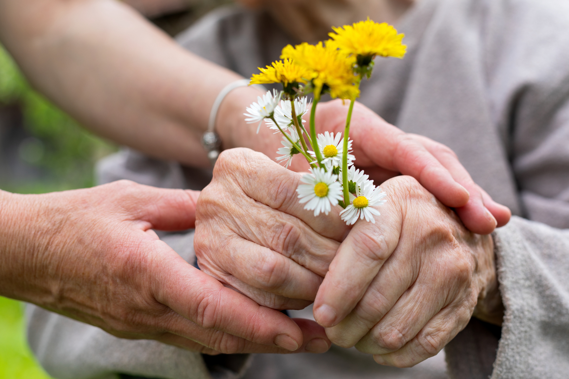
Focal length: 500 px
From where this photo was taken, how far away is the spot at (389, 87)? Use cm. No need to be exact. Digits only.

35

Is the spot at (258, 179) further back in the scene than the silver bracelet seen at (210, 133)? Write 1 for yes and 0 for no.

0

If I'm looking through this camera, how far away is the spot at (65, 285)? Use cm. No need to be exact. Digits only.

23

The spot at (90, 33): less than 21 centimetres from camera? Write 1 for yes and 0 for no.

0

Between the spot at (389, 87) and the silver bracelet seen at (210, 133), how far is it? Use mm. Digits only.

129

